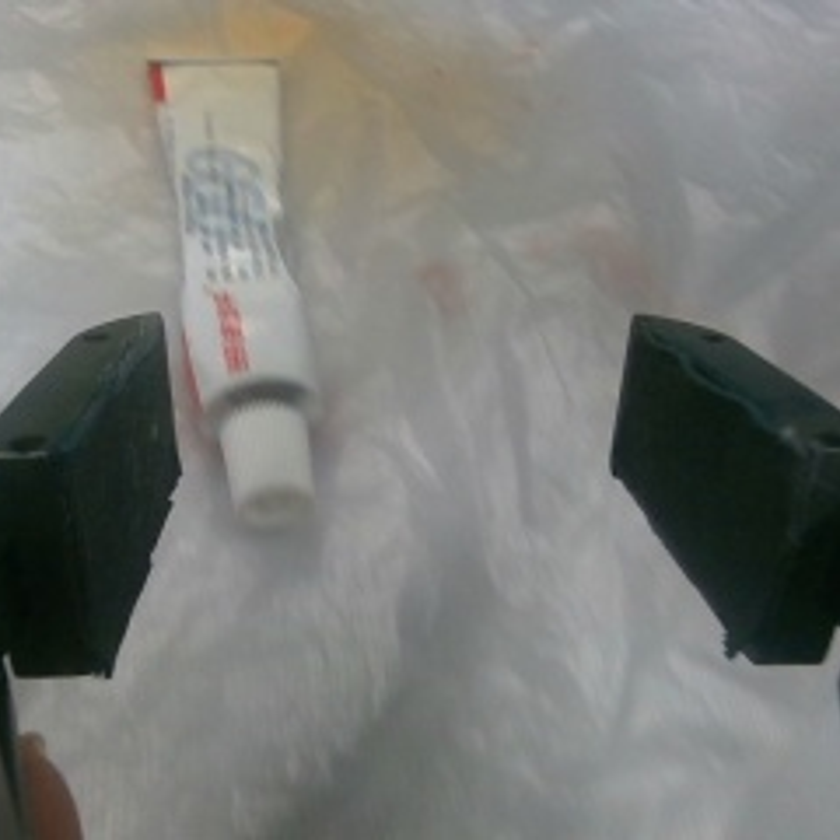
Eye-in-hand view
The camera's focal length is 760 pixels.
Q1. Depth estimate for the small tube, please.
Options: 5.7 inches | 3.8 inches | 8.7 inches | 13.2 inches
A1. 5.7 inches

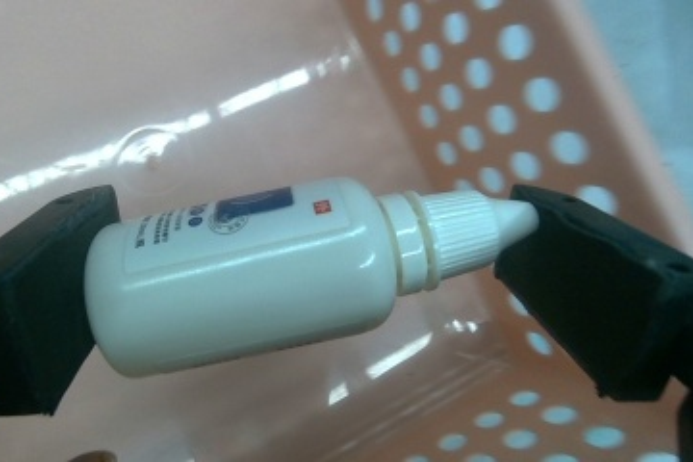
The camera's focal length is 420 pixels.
Q2. Depth estimate for the small white dropper bottle, please.
Options: 2.8 inches | 4.0 inches
A2. 2.8 inches

